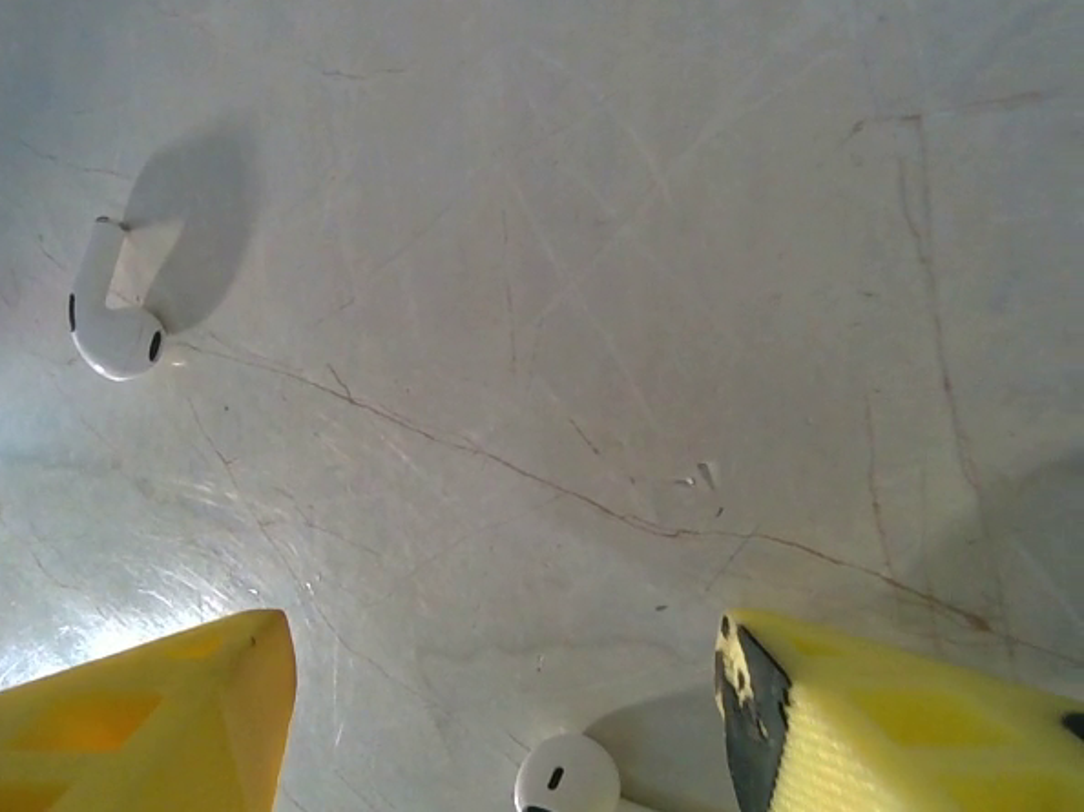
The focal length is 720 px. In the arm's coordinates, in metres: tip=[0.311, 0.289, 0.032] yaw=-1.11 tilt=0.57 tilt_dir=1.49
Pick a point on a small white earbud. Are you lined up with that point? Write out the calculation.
Small white earbud: at (568, 780)
Where the gripper would land: (568, 581)
Offset right in the image ≈ 0.002 m
Offset up in the image ≈ -0.032 m
Image right, in the arm's axes = (cos(yaw), sin(yaw)) = (cos(-1.11), sin(-1.11)) = (0.445, -0.896)
Image up, in the arm's axes = (-sin(yaw), cos(yaw)) = (0.896, 0.445)
Move = offset right × image right + offset up × image up = 0.002 × (0.445, -0.896) + (-0.032) × (0.896, 0.445) = (-0.028, -0.016) m
New position = tip + move = (0.311, 0.289) + (-0.028, -0.016) = (0.283, 0.273) m
Distance to move = √((-0.028)² + (-0.016)²) = 0.032 m
Lined up (within 0.02 m)? 0.032 ≥ 0.02, so no
